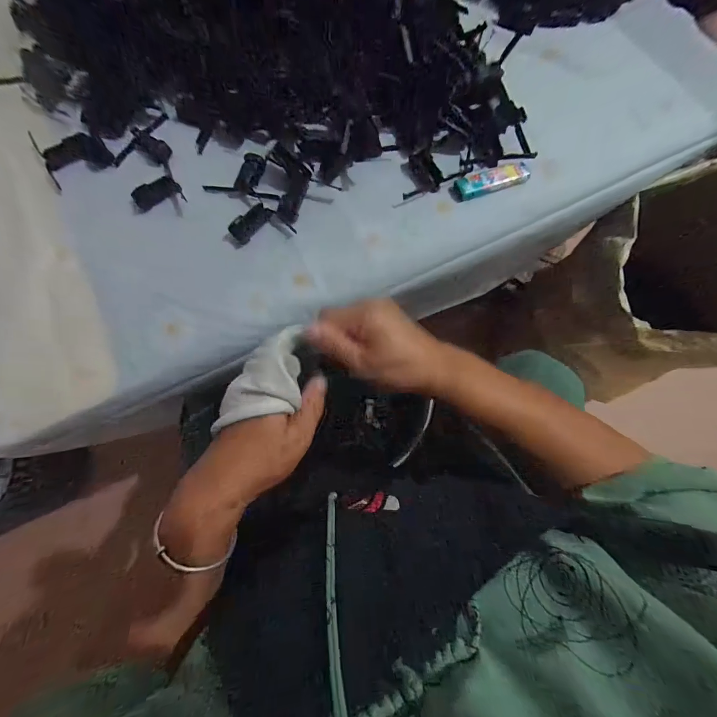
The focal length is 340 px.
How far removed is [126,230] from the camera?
0.354 metres

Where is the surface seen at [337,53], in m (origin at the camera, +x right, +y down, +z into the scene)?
(-0.022, -0.318, 0.350)

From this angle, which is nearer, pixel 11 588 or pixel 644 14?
pixel 644 14

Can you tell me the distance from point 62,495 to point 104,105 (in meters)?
0.764

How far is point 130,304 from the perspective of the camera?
33.0cm

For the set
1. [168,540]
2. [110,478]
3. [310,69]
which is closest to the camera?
[168,540]

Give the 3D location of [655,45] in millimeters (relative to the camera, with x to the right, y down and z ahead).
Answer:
(376, -396, 425)

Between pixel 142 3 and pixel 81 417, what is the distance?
0.430 meters

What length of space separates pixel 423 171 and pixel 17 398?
1.483 ft

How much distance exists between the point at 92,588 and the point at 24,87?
95.0cm

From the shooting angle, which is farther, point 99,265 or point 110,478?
point 110,478

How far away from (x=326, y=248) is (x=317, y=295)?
5.4cm

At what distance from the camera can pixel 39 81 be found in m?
0.399

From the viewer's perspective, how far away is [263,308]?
33.4 cm

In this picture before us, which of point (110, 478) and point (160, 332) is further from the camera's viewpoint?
point (110, 478)

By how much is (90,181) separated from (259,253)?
211mm

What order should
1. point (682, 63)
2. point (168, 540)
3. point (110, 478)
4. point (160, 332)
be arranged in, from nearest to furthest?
1. point (168, 540)
2. point (160, 332)
3. point (682, 63)
4. point (110, 478)

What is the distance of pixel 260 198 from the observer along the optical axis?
0.356 meters

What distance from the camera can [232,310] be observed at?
334 mm

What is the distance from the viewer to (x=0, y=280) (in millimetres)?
326

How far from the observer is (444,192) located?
1.190ft

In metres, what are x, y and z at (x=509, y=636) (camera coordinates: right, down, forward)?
(0.076, 0.140, 0.169)

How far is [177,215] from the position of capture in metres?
0.362
